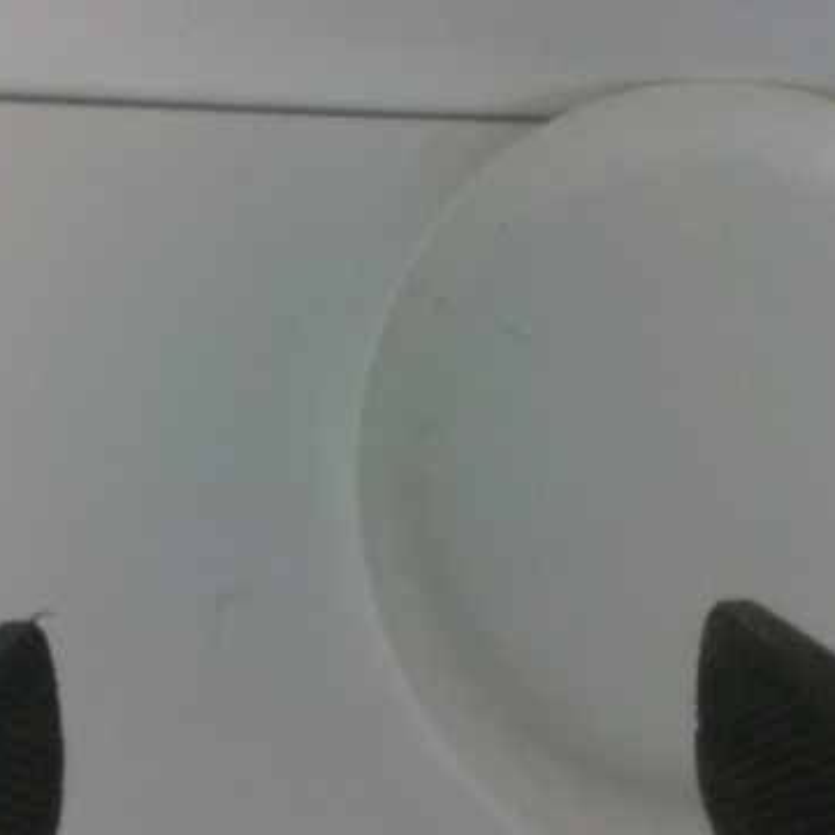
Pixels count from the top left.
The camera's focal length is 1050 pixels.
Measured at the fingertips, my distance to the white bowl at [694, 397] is 17.2 cm.
